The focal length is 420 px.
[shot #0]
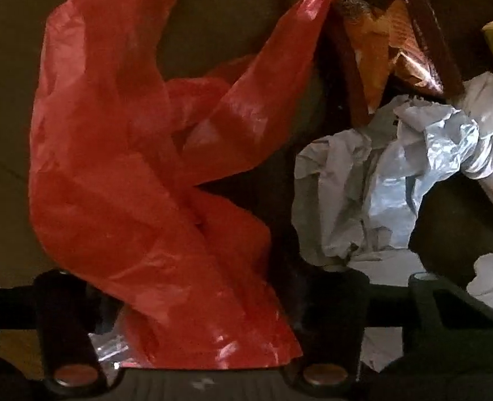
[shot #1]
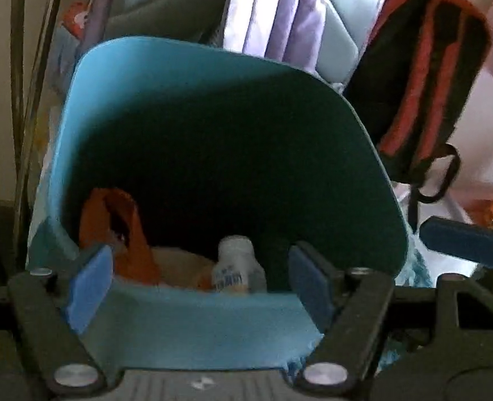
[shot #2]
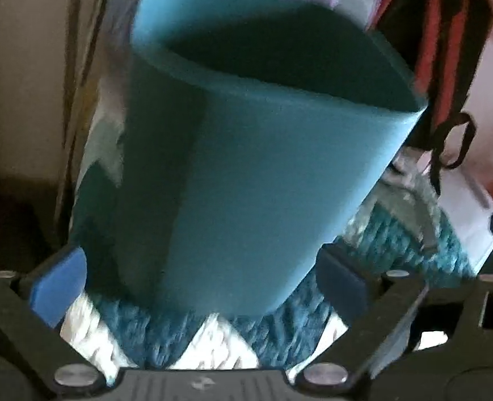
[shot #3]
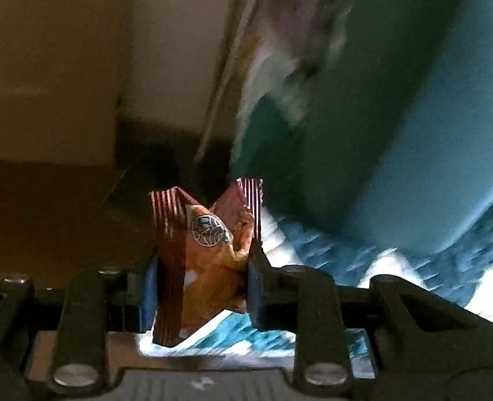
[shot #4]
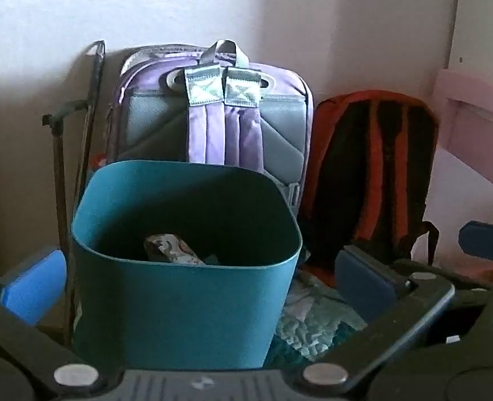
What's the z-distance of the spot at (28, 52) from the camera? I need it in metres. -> Somewhere near 0.668 m.
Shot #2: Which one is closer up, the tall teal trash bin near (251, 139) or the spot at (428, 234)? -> The tall teal trash bin near (251, 139) sits closer.
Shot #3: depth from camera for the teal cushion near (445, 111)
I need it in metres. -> 0.292 m from the camera.
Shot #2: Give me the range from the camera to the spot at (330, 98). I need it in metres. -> I'd estimate 0.435 m.
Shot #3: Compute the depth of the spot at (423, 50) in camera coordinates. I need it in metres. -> Its depth is about 0.262 m.
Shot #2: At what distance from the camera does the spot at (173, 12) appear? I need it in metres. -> 0.389 m, roughly.
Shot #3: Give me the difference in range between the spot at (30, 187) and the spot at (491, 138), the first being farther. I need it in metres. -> That's about 0.546 m.
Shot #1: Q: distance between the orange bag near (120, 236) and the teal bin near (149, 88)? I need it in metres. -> About 0.148 m.
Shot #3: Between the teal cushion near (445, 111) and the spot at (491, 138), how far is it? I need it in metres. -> My estimate is 0.056 m.
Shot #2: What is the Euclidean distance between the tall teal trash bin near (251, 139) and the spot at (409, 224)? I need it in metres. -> About 0.484 m.
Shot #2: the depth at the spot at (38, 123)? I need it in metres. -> About 0.771 m.
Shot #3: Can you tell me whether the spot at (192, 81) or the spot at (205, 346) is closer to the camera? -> The spot at (205, 346) sits closer.
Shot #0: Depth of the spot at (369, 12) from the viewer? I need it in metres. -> I'd say 0.162 m.
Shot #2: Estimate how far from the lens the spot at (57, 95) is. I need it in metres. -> The depth is 0.733 m.
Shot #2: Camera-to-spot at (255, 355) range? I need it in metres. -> 0.449 m or so.
